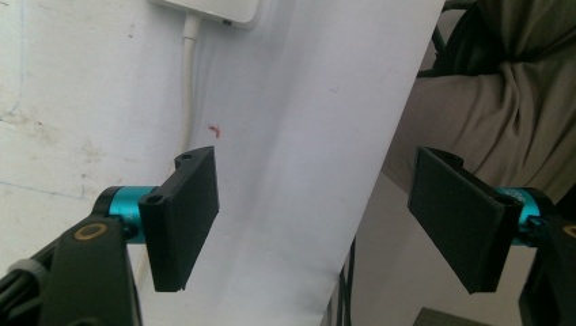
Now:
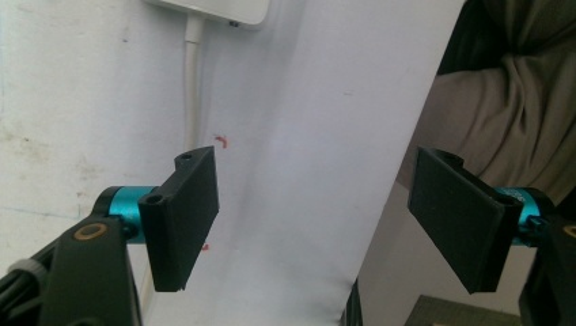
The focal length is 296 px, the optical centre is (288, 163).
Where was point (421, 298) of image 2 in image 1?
[423, 310]
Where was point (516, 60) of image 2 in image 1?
[513, 66]
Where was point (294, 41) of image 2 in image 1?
[283, 39]
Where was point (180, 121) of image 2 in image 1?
[177, 111]
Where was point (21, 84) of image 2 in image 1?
[37, 73]
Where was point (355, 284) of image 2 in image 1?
[341, 275]
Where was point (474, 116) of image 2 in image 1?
[468, 119]
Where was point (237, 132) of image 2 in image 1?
[229, 123]
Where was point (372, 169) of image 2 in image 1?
[357, 162]
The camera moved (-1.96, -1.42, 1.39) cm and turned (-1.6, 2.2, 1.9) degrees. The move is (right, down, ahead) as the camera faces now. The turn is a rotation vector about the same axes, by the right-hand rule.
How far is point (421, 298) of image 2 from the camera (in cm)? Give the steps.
Match in image 1: (423, 310)
Lens distortion: small
Without the rotation = (423, 310) rotated by (1.6, -2.2, -1.9) degrees = (412, 293)
Parallax in x = 412 − 421 = -9 px, too small to triangulate
Depth by eye ≈ 110.5 cm
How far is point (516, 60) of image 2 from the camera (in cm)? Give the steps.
Match in image 1: (513, 66)
Lens distortion: small
Without the rotation = (513, 66) rotated by (1.6, -2.2, -1.9) degrees = (494, 52)
Parallax in x = 494 − 516 = -22 px
Pixels from centre = 494 − 288 = 206 px
Depth = (focal length × move right − pixels from centre × move ahead) ÷ parallax = (296 × (-1.96) − 206 × 1.39) ÷ (-22) = (-580.16 − 286.34) ÷ (-22) = -866.5 ÷ (-22) = 39.4 cm
